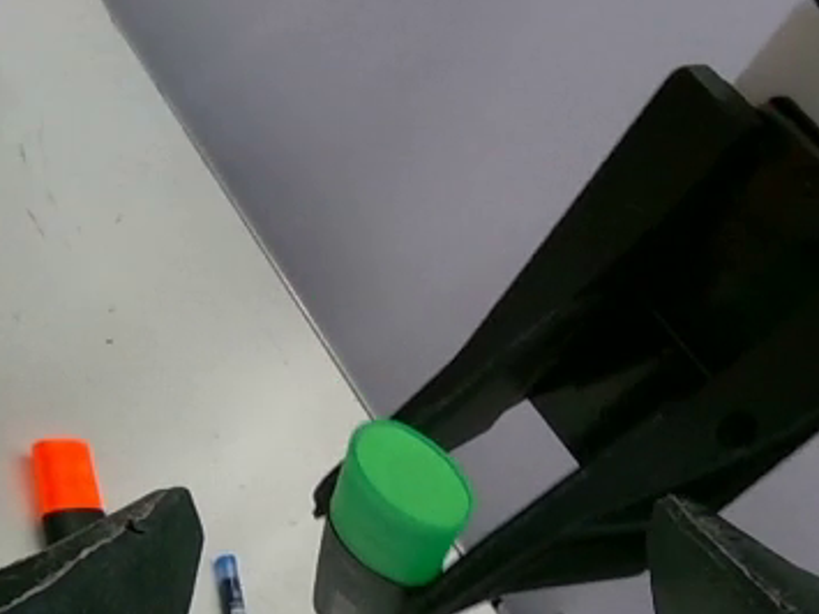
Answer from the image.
<question>Along the direction of approach, how far does the green cap at (404,492) lie ahead of the tips? Use cm.</question>
<answer>0.8 centimetres.</answer>
<question>Is the green cap at (404,492) left or right of the gripper, and by how much? Use cm.</question>
<answer>Left: 0.3 centimetres.</answer>
